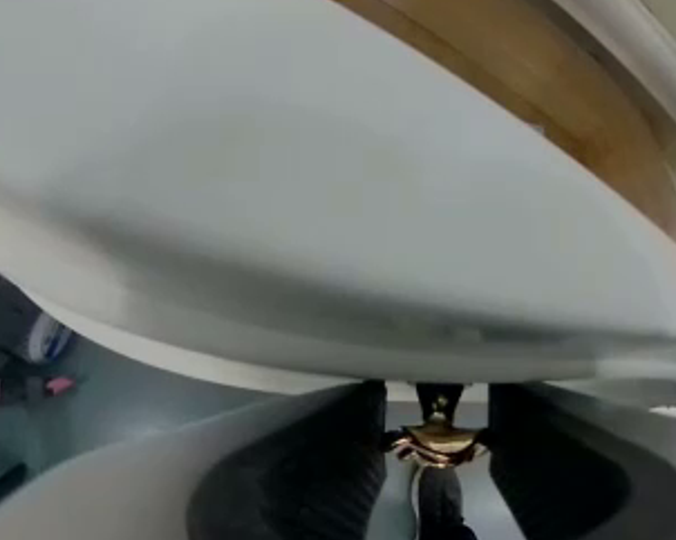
Do you see a small brass knob anywhere? Write 1 for yes and 0 for no. Answer: 1
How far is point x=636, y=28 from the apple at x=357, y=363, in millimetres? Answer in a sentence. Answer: I can't spot any apple.
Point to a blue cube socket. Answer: I don't see a blue cube socket.
